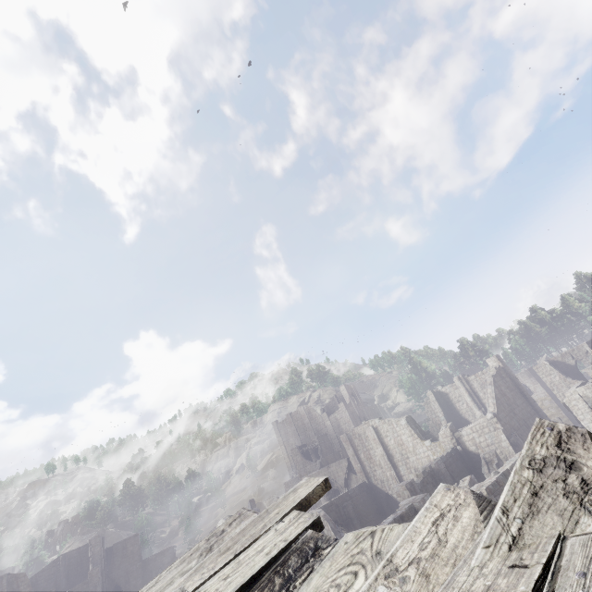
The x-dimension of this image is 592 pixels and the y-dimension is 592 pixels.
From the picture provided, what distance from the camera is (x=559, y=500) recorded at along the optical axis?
166 cm

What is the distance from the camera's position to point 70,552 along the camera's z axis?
49.4m

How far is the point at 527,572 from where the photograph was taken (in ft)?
4.56

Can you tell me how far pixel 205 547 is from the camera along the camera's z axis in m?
3.80

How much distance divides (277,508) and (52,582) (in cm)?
7148

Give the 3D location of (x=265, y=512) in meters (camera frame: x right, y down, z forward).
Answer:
(-0.40, 2.89, 3.94)

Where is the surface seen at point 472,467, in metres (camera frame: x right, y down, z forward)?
(17.01, 16.57, 28.58)

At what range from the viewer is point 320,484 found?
13.3 feet

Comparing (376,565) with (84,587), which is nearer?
(376,565)

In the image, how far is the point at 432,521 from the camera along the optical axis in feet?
7.83

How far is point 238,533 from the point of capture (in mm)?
3750

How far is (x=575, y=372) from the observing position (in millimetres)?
39312

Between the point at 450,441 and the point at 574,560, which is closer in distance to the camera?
the point at 574,560

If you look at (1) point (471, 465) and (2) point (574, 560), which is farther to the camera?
(1) point (471, 465)

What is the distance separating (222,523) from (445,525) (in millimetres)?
3427

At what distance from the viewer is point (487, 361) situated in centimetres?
3584

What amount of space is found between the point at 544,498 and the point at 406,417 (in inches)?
1478

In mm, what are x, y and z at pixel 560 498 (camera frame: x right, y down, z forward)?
(1492, 1142, 1672)

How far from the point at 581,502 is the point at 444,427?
116ft

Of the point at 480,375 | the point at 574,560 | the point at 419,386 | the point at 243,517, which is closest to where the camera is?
the point at 574,560

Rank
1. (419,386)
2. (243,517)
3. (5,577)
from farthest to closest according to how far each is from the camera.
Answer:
1. (419,386)
2. (5,577)
3. (243,517)

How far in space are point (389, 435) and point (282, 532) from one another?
123 feet

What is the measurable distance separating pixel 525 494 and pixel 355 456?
43.5 m
